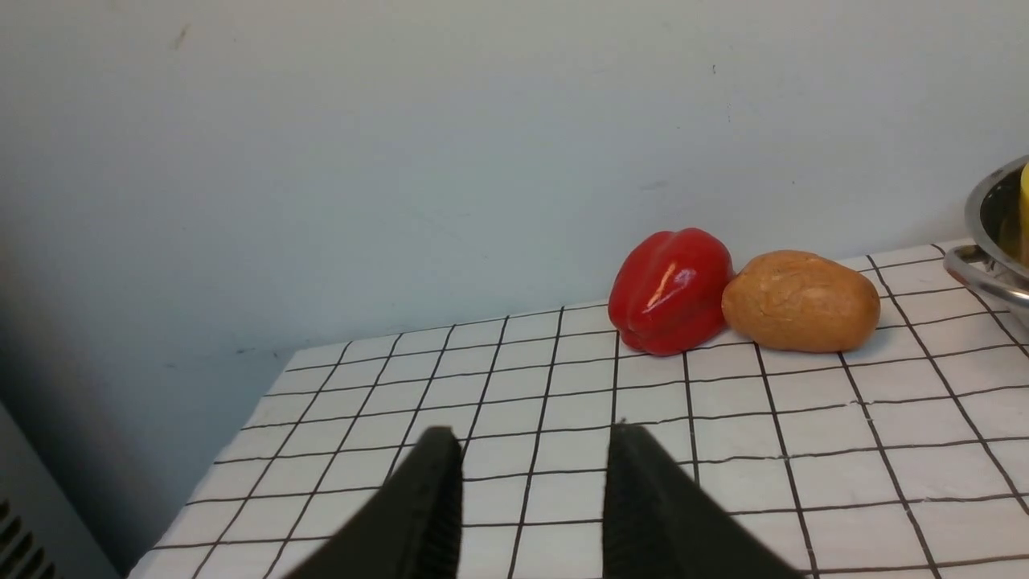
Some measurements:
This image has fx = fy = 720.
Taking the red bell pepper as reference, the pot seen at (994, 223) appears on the right side in the photo.
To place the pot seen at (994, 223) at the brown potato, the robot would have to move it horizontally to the left in the image.
